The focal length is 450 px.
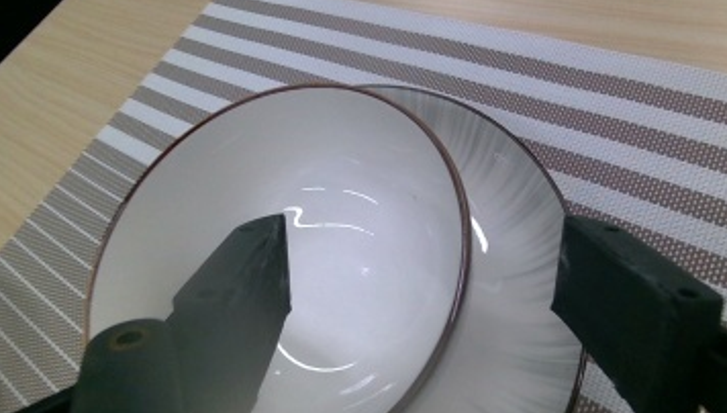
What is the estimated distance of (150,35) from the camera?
0.330m

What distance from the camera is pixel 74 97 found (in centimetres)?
32.2

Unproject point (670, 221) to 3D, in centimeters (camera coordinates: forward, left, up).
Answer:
(16.4, -11.8, -0.6)

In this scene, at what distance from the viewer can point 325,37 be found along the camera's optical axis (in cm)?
27.1

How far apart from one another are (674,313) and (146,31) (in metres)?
0.368

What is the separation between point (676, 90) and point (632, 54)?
0.093 feet

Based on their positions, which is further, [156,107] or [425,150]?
[156,107]

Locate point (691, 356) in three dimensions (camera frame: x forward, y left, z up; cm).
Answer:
(6.6, -5.1, -2.3)

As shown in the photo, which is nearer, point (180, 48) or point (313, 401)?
point (313, 401)

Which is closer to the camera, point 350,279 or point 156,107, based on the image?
point 350,279

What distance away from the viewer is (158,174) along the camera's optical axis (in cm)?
14.9

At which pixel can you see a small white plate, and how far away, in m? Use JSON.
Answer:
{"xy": [517, 268], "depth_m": 0.161}

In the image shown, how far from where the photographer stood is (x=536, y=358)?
14.2 centimetres

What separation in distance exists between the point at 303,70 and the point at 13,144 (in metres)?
0.218

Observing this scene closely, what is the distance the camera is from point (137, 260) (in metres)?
0.147

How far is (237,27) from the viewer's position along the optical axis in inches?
11.89

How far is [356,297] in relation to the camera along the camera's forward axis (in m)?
0.183

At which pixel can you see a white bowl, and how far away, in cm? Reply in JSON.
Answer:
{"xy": [358, 277], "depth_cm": 18.6}

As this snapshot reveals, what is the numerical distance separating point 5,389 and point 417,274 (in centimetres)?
21.1
